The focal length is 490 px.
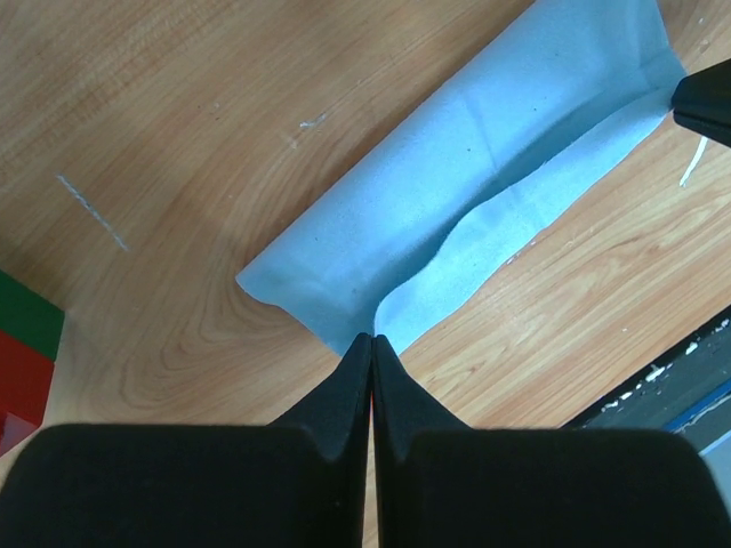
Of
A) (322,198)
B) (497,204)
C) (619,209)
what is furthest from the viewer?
(619,209)

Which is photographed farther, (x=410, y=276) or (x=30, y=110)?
(x=410, y=276)

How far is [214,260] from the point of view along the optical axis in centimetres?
13.1

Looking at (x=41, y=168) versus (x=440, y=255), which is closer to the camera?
(x=41, y=168)

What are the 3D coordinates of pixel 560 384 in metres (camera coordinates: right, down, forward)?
(0.089, 0.050, 0.223)

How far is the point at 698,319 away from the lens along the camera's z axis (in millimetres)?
237

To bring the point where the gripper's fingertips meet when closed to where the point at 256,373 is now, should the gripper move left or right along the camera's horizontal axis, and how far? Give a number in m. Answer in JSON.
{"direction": "left", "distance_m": 0.035}

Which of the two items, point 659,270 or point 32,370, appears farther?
point 659,270

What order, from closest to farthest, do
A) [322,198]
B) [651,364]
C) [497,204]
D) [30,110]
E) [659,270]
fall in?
[30,110] < [322,198] < [497,204] < [659,270] < [651,364]

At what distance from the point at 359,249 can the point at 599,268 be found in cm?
10.4

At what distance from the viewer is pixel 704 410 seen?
0.29m

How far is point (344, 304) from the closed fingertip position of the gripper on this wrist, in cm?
1.3

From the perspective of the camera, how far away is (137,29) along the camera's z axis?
9.9 centimetres

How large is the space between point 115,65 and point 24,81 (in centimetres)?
1.7

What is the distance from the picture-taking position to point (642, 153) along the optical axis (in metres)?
0.17

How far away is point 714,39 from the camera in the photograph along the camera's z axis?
153 mm

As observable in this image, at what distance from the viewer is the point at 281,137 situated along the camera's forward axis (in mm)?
121

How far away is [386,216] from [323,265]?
23 millimetres

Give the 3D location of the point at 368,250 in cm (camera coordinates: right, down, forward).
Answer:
(0.1, -0.7, 14.5)

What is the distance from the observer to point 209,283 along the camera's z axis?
134 mm

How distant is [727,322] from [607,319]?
0.309ft

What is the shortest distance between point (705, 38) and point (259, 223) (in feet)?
0.48

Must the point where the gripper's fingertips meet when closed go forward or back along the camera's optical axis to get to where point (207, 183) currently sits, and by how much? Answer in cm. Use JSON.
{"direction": "back", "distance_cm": 2.9}

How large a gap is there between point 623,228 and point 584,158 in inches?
1.80

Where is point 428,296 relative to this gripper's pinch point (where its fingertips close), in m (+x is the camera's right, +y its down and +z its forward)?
(0.020, -0.013, 0.013)

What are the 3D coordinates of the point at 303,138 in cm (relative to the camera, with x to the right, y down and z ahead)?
(-1.5, -3.4, 12.3)

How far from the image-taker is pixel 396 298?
6.18 inches
